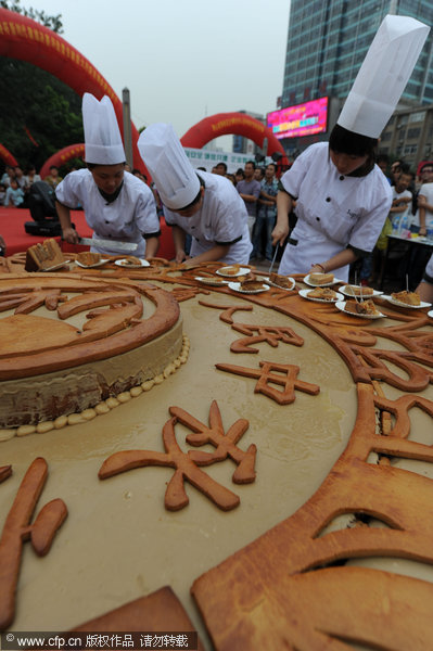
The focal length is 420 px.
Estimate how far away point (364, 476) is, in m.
0.717
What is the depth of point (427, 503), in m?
0.686
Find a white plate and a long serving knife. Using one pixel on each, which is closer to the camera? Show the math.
White plate: pixel (354, 315), depth ≈ 126.8 cm
Long serving knife: pixel (109, 244), depth ≈ 196.3 cm
Depths: 126.8 < 196.3
Closer to the camera: white plate
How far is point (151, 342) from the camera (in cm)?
91.6
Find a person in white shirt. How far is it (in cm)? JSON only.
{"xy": [107, 189], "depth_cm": 198.0}
